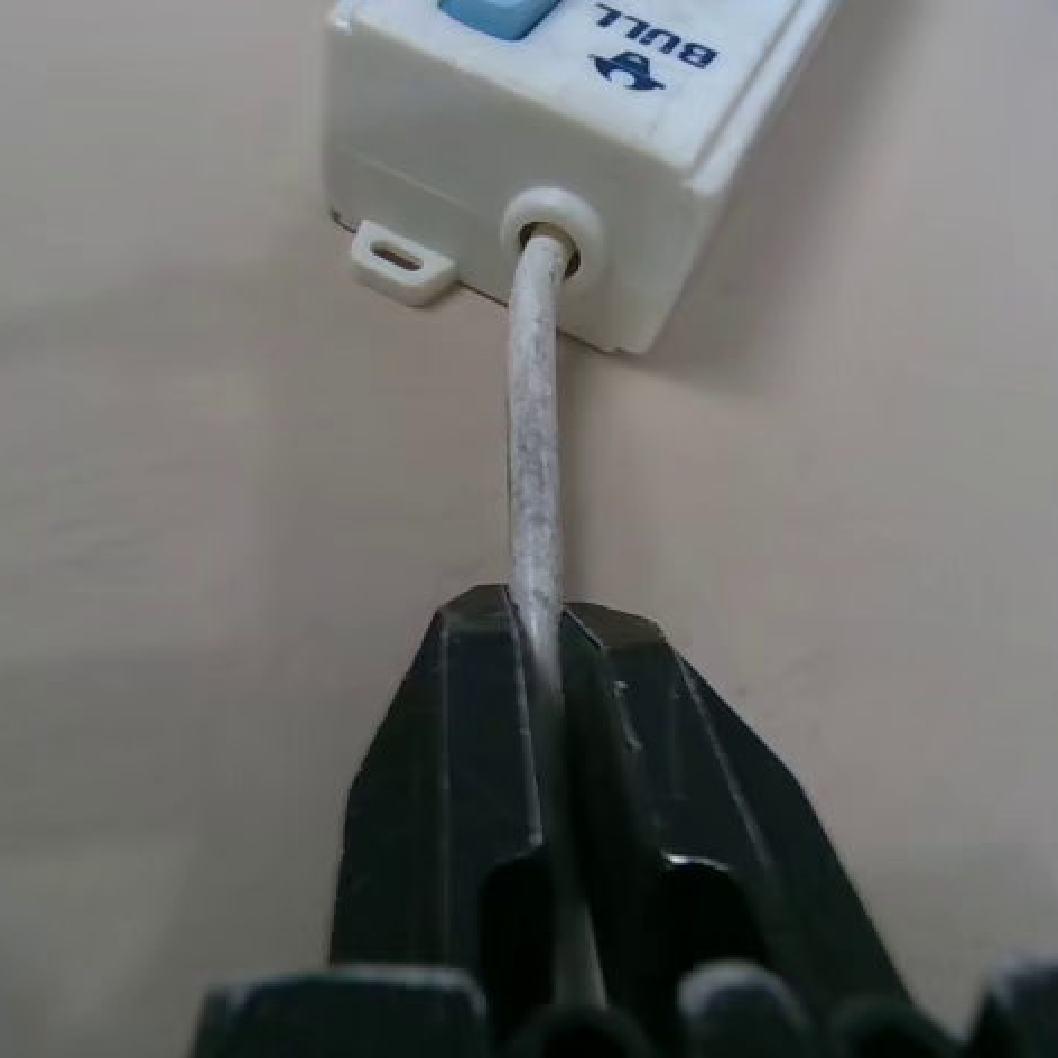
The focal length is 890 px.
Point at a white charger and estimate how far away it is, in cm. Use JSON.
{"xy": [485, 117], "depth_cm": 11.4}
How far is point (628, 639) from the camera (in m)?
0.078
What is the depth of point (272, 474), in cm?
12.2
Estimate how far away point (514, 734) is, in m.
0.067
